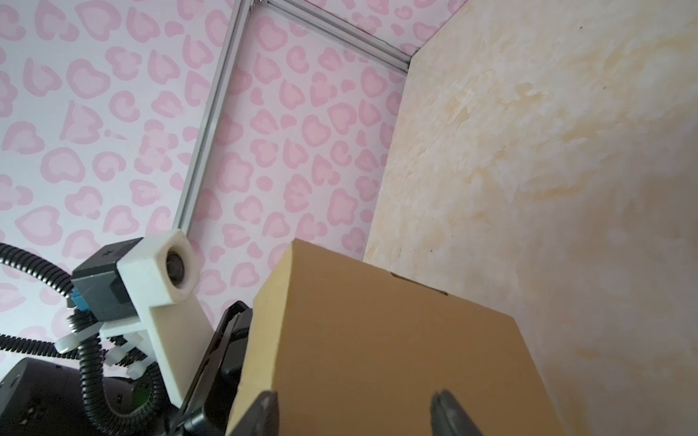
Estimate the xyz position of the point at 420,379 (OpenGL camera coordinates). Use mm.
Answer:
(30, -63, -127)

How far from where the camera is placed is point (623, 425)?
0.20 meters

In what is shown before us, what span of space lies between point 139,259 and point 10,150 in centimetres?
71.6

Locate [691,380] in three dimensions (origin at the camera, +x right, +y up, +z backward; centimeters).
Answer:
(19.5, -8.7, -17.3)

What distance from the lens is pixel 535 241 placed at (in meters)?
0.30

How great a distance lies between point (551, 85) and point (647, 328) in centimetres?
23.7

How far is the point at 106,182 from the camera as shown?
2.110 ft

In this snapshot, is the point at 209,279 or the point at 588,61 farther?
the point at 209,279

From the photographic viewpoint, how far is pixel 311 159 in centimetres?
76.4

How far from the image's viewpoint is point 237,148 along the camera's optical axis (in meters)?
0.72

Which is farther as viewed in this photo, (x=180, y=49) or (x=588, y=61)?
(x=180, y=49)

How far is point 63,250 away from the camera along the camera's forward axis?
0.62m

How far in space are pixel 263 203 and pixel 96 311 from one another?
58.3cm

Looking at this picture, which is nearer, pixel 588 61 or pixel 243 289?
pixel 588 61

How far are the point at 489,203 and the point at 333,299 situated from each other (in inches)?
11.65

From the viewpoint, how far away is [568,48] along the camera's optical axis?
1.053ft

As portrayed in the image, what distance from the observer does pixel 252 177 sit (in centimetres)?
72.5

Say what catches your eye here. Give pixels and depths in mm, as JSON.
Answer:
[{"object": "brown panel", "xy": [381, 337], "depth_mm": 132}]
